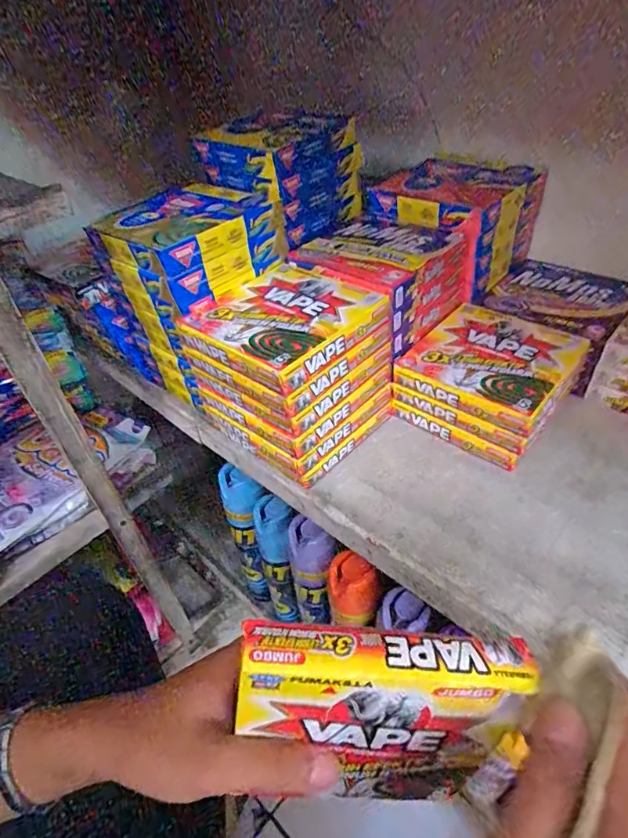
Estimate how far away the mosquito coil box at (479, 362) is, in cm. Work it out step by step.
Opposite edges: (421, 339), (563, 398)
True size ≈ 14.8 cm
Size in the image = √((563 - 421)² + (398 - 339)²) = 154 px
Focal length ≈ 460 px
Distance = focal length × true size / size in the image = 460 × 14.8 / 154 = 44.2 cm
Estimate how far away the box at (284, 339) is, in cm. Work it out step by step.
Opposite edges: (179, 331), (388, 300)
True size ≈ 18.3 cm
Size in the image = √((388 - 179)² + (331 - 300)²) = 211 px
Distance = focal length × true size / size in the image = 460 × 18.3 / 211 = 39.9 cm
